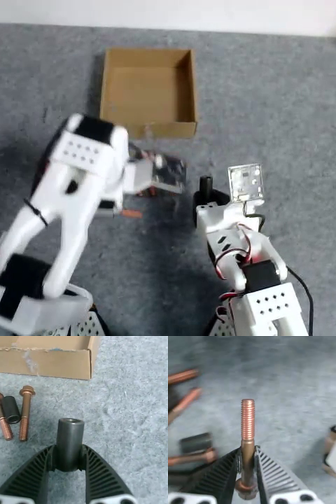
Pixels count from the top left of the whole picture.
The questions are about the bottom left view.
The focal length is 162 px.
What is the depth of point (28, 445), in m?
0.194
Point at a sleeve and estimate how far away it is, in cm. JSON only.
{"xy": [70, 440], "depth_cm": 11.8}
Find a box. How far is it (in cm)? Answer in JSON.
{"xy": [36, 362], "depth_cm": 21.2}
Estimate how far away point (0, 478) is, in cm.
17.8
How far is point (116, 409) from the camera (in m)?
0.205
